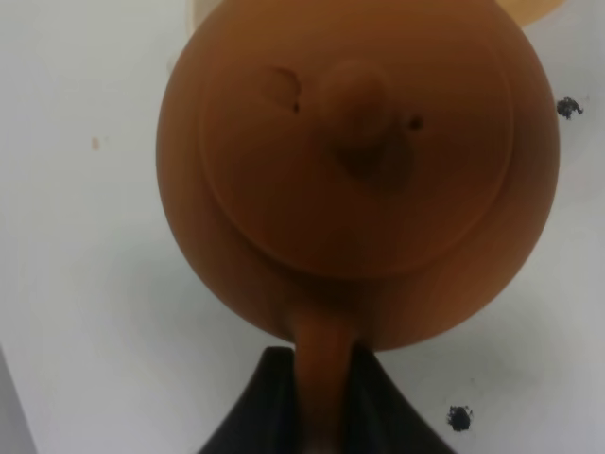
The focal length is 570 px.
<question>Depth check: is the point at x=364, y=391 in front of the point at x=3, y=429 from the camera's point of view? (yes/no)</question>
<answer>yes</answer>
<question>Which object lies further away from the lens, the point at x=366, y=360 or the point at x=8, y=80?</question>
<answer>the point at x=8, y=80</answer>
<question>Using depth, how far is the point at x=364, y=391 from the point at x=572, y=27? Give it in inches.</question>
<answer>approximately 5.5 inches</answer>
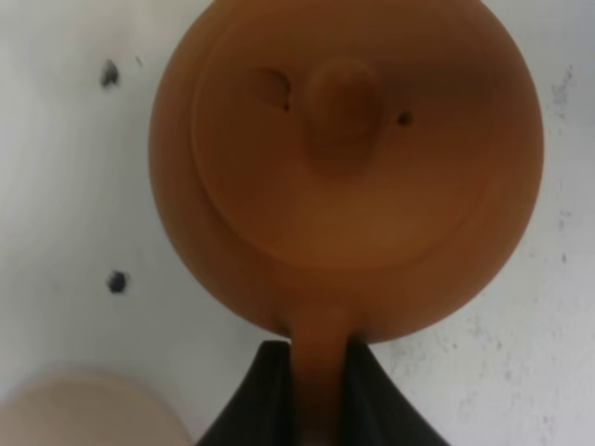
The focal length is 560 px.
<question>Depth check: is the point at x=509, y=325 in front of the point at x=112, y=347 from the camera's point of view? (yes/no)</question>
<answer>yes</answer>
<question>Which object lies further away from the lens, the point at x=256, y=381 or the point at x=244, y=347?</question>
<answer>the point at x=244, y=347</answer>
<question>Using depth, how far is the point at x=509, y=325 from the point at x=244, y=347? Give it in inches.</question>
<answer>approximately 3.9 inches</answer>
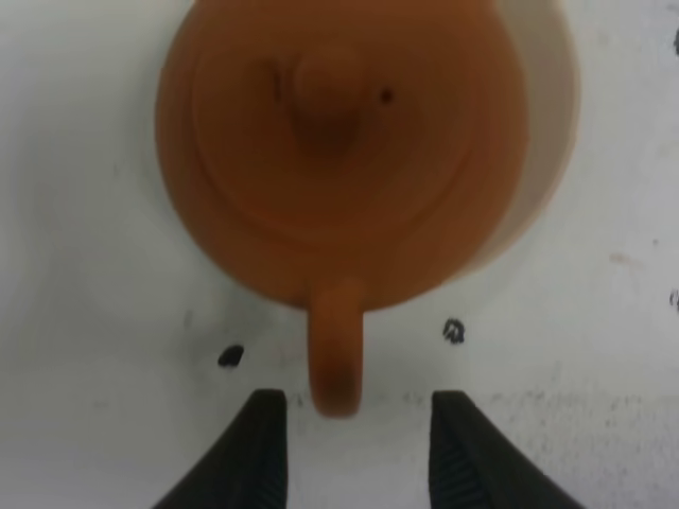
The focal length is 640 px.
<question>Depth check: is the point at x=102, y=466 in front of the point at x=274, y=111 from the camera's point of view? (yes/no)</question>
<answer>no</answer>
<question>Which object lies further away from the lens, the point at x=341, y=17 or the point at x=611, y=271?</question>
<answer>the point at x=611, y=271</answer>
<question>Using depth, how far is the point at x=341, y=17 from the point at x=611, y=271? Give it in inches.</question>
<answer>approximately 4.3 inches</answer>
